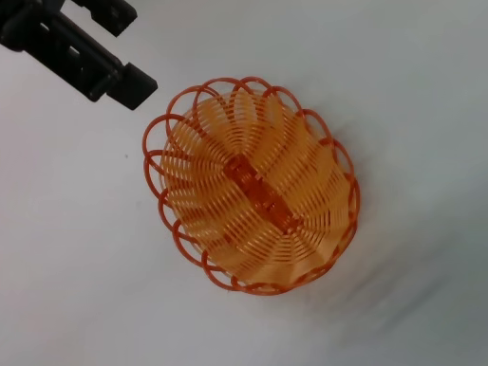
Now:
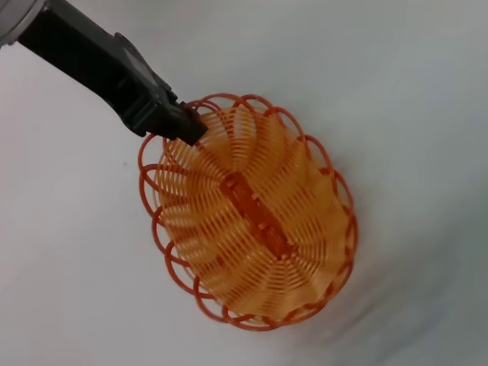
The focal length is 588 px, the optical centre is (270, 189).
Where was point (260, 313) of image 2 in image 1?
[269, 281]
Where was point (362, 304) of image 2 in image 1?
[366, 272]
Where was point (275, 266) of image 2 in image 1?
[282, 241]
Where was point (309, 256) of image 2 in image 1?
[315, 227]
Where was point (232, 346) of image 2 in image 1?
[240, 317]
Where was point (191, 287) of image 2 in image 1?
[199, 260]
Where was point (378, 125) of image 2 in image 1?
[377, 96]
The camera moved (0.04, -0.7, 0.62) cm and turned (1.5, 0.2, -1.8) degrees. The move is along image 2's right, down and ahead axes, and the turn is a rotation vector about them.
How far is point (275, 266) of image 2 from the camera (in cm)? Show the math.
Same point in image 1: (282, 241)
Lens distortion: small
Corrected for the turn = (282, 241) rotated by (-1.5, -0.2, 1.8) degrees = (278, 257)
Parallax in y = 257 - 266 = -9 px, too small to triangulate
Depth by eye ≈ 33.0 cm
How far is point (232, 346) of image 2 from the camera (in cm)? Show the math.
Same point in image 1: (240, 317)
Lens distortion: small
Corrected for the turn = (240, 317) rotated by (-1.5, -0.2, 1.8) degrees = (233, 332)
Parallax in y = 332 - 346 = -14 px
Pixels from centre = 332 - 189 = 143 px
Depth = (focal length · move down - pixels from centre · move ahead) / parallax = (588 · (-0.7) - 143 · 0.62) / (-14) = (-411.6 - 88.66) / (-14) = -500.26 / (-14) = 35.7 cm
